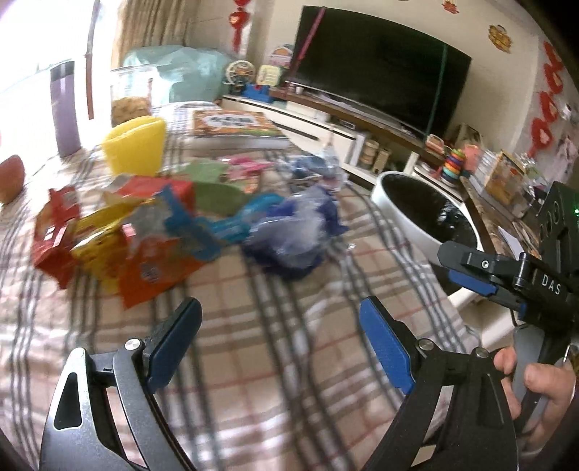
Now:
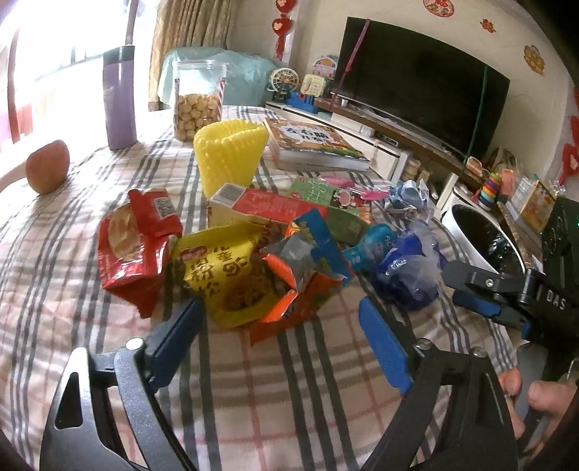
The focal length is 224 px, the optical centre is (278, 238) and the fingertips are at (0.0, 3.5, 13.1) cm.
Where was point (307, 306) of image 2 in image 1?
[166, 272]
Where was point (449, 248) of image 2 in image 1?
[366, 215]
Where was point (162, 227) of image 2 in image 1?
[68, 214]
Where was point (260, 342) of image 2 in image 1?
[136, 305]
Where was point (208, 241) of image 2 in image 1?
[95, 221]
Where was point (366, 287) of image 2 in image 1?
[246, 256]
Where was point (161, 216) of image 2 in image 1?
[69, 205]
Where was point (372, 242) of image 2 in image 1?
[252, 212]
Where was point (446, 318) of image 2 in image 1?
[353, 290]
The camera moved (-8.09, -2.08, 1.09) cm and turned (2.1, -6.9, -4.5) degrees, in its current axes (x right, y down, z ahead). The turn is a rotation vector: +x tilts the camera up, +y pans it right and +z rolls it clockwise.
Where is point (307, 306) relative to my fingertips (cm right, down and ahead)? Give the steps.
Match in image 1: (166, 272)
Lens distortion: too large to triangulate
Depth by eye ≈ 14.0 cm
Right of the camera ≈ 1.9 cm
Down from the camera ≈ 4.4 cm
From the fingertips = (right, down, depth) − fingertips = (1.9, 4.4, 14.0) − (0.0, 3.5, 13.1) = (1.9, 0.9, 0.9) cm
Between the fingers? maybe
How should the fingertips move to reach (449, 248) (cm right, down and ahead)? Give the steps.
Match in image 1: (366, 215)
Lens distortion: too large to triangulate
Depth by eye ≈ 21.7 cm
Right of the camera ≈ 21.1 cm
Down from the camera ≈ 1.2 cm
From the fingertips = (right, down, depth) − fingertips = (21.1, 1.2, 21.7) − (0.0, 3.5, 13.1) = (21.1, -2.3, 8.6) cm
Between the fingers? no
